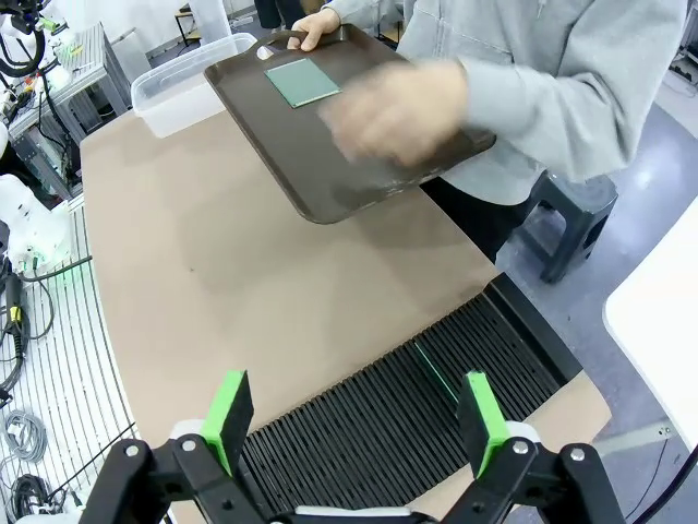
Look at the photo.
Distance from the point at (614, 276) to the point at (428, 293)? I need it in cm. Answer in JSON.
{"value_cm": 136.8}
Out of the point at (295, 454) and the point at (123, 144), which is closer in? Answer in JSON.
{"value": "point at (295, 454)"}
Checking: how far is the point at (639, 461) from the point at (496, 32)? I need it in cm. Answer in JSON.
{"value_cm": 150.2}
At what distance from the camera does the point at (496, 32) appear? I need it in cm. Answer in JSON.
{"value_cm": 43.6}
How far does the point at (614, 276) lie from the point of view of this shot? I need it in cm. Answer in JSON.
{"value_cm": 144.0}
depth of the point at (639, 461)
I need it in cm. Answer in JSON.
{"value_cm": 104.6}
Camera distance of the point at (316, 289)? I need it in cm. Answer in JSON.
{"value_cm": 58.7}
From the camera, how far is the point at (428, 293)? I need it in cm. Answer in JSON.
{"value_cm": 56.9}
